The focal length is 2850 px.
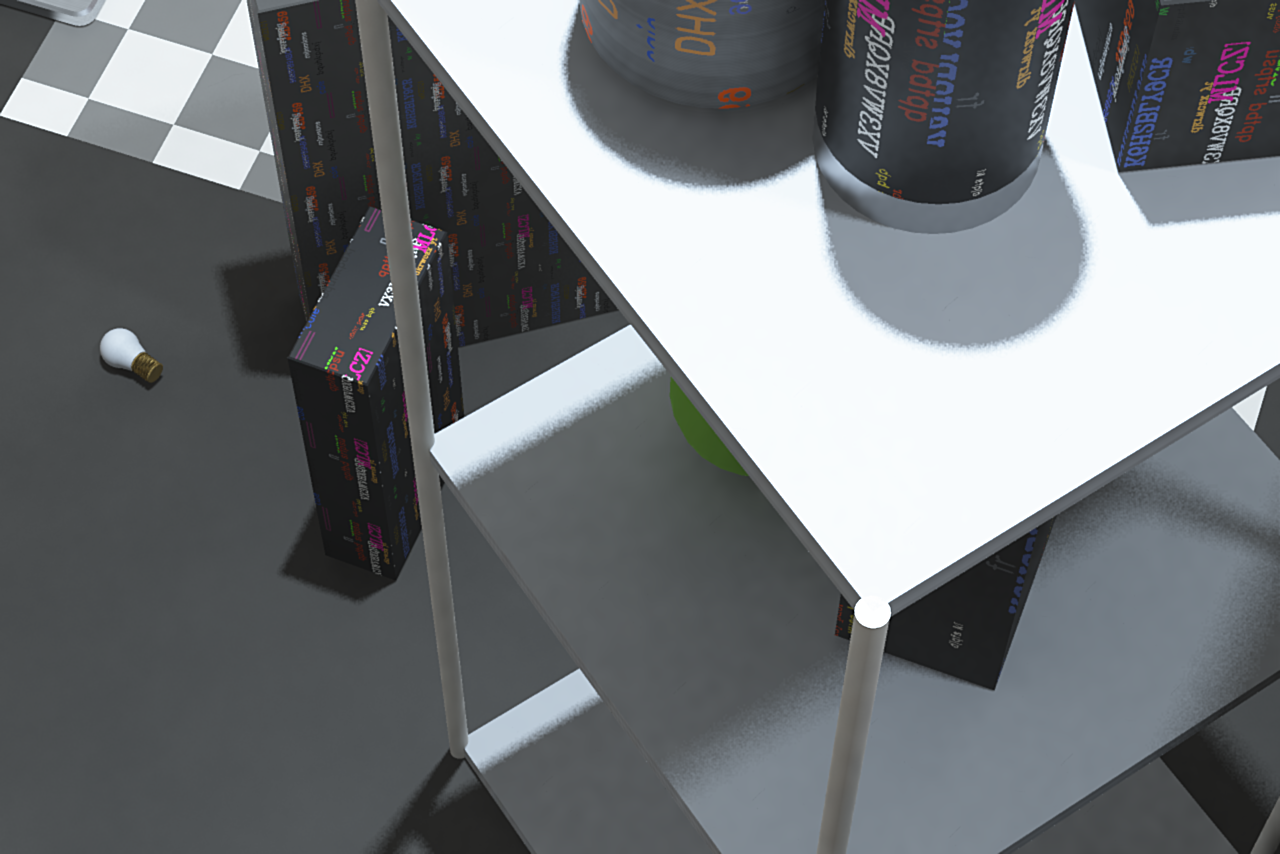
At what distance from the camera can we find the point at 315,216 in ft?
4.428

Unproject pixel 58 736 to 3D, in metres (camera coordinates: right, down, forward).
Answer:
(-0.280, 0.149, 1.371)

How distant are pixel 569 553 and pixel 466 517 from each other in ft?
1.150

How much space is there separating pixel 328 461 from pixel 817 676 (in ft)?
1.148

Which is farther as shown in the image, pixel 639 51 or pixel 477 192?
pixel 477 192

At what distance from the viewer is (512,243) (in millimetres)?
1415

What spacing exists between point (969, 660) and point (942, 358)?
27.4 cm

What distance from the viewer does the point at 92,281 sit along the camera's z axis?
1.503m

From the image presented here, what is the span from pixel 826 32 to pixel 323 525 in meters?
0.662

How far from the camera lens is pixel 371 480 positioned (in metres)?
1.330

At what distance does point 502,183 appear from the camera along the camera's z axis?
136.9 cm

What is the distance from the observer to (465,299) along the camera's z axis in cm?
144.6

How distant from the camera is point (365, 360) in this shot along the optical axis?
49.52 inches

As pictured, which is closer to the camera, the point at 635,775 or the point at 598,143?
the point at 598,143

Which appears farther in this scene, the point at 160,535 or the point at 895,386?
the point at 160,535

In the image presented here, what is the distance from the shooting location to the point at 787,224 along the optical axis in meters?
0.819

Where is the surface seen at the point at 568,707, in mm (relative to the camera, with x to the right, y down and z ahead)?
(-34, 135, 1369)

